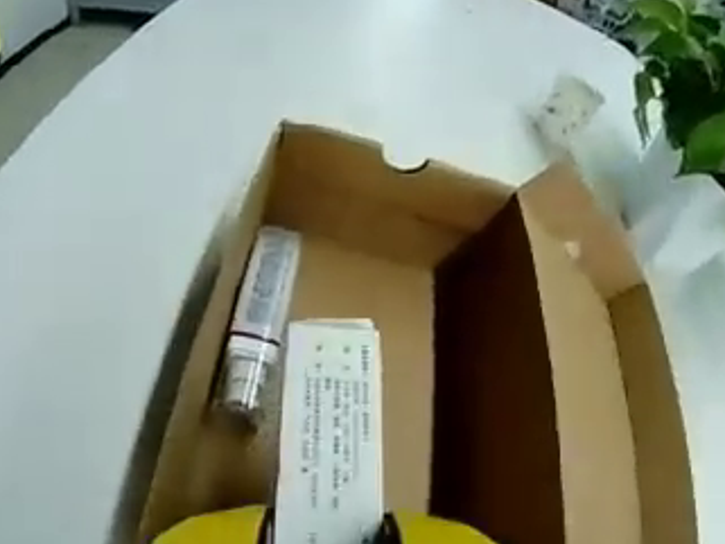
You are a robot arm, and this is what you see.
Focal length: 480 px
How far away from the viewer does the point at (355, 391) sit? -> 4.9 inches.
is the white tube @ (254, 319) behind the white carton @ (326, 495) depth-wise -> Yes.
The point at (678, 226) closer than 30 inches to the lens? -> Yes.
